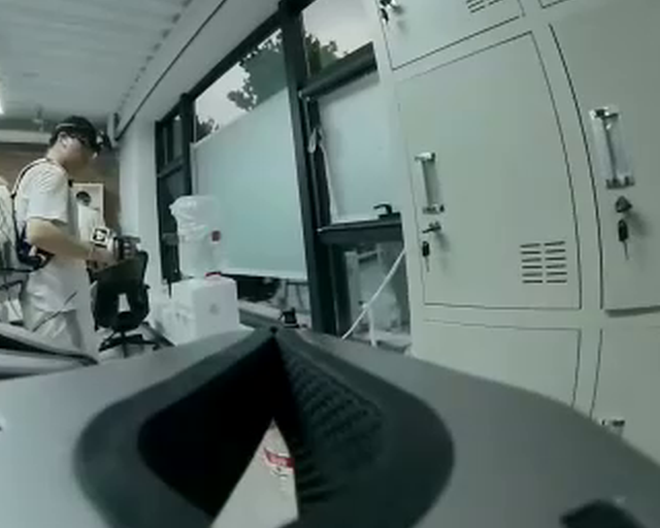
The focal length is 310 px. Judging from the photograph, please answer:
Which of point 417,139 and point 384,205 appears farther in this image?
point 384,205

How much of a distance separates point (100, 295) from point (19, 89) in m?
2.64

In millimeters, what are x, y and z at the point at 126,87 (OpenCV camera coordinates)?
(-2356, -1956, 2726)

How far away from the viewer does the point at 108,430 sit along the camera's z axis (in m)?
0.05

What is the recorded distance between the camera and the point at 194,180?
2.82m

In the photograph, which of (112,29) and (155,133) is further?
(155,133)

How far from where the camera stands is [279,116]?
1.86 metres

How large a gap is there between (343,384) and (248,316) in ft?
8.30

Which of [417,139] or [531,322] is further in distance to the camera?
[417,139]

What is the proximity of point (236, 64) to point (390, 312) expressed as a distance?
2188 millimetres

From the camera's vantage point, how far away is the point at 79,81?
231.0 cm

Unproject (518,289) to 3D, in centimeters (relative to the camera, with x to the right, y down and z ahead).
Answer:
(29.8, 5.2, 48.4)

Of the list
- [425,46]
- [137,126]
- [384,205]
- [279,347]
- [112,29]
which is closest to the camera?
[279,347]

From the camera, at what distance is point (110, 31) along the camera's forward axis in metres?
1.72

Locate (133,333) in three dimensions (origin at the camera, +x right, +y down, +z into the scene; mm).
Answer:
(-2034, 837, 2994)

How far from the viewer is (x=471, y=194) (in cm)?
50.2

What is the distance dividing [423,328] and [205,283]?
133.0cm

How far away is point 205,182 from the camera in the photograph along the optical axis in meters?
2.68

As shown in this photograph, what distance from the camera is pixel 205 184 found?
268.9cm

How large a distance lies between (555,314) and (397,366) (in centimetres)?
48.9

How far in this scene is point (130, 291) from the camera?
2515 millimetres

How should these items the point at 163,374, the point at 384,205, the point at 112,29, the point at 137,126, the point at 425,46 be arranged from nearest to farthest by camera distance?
the point at 163,374, the point at 425,46, the point at 384,205, the point at 112,29, the point at 137,126

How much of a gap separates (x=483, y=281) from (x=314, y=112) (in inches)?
57.18
